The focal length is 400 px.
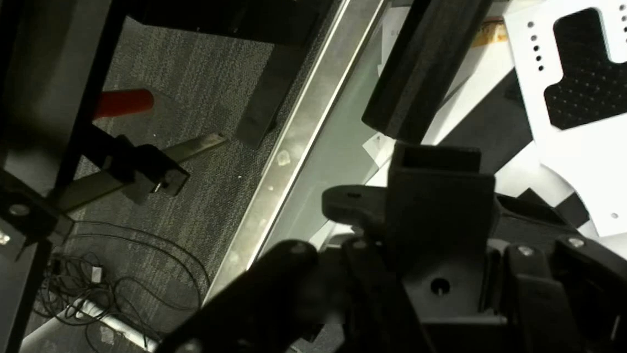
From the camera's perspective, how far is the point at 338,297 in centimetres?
11.5

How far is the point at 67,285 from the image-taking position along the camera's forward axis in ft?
4.305

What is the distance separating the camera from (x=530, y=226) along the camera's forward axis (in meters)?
0.223

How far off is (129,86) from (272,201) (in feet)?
3.317

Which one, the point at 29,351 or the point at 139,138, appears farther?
the point at 29,351

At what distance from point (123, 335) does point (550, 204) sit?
1364 mm

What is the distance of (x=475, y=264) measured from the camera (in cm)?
11.9

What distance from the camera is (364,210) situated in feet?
0.483

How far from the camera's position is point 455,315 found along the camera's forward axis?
122mm

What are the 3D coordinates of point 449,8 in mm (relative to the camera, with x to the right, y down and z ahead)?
(71, -88, 211)

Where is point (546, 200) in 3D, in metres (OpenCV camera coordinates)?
(0.149, 0.015, 0.258)

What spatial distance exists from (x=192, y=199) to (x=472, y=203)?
3.583ft

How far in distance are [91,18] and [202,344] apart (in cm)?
18.2

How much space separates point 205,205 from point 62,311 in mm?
603

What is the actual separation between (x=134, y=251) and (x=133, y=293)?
14.7 centimetres

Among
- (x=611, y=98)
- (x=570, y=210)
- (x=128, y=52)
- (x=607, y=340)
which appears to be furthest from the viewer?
(x=128, y=52)

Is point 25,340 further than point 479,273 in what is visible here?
Yes

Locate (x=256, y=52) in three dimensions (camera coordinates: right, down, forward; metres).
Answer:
(-0.139, -0.302, 0.984)

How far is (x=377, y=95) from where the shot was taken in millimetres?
236

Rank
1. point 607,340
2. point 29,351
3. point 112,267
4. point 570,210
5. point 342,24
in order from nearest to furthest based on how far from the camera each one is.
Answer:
1. point 607,340
2. point 342,24
3. point 570,210
4. point 112,267
5. point 29,351

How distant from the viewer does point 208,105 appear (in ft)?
3.446

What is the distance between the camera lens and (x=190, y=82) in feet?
3.425

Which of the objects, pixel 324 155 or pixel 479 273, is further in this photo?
pixel 324 155
